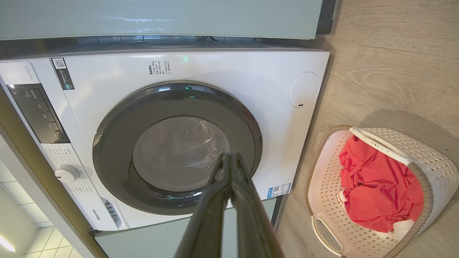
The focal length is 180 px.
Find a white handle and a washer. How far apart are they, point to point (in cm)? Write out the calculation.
White handle: pixel (380, 143), depth ≈ 27.9 cm
Washer: pixel (134, 110), depth ≈ 41.1 cm
Difference across the image ≈ 47.0 cm
Depth difference = 41.1 - 27.9 = 13.2 cm
Distance = √(difference across the image² + depth difference²) = √(47.0² + 13.2²) = 48.8 cm
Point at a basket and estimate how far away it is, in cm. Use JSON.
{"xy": [332, 216], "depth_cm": 46.8}
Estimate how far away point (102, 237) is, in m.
0.641
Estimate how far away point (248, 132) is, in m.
0.525
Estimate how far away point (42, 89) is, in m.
0.383
